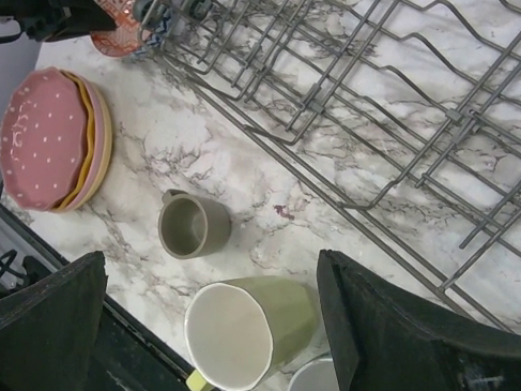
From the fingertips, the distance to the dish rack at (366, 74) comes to 30 cm.
